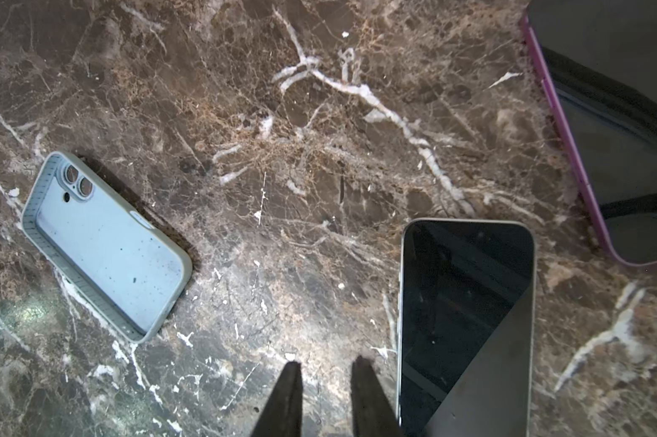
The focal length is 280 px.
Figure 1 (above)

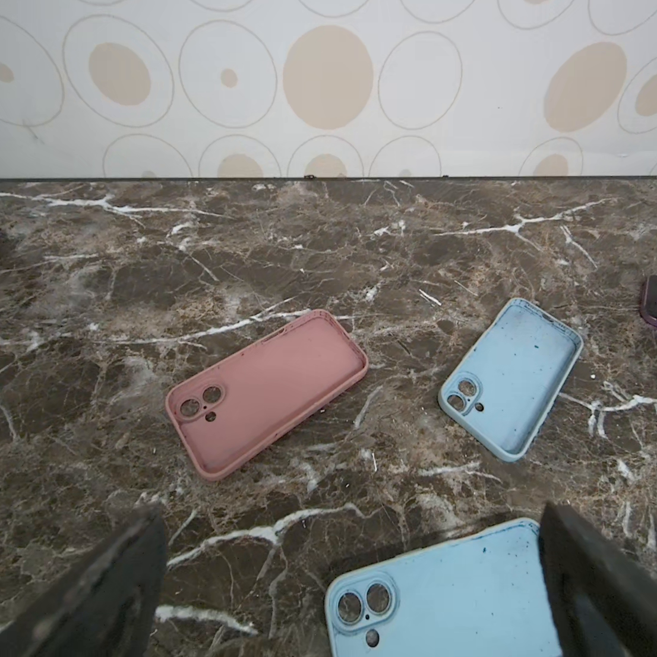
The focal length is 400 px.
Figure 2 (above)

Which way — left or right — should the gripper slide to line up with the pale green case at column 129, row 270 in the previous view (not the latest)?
left

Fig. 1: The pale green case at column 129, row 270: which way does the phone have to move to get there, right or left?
left

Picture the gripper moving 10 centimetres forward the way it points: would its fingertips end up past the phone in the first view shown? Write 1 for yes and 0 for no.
1

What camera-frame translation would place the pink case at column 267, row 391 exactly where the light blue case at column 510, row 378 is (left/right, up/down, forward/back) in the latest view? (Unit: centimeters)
20.2 to the right, then 0.4 up, then 2.9 forward

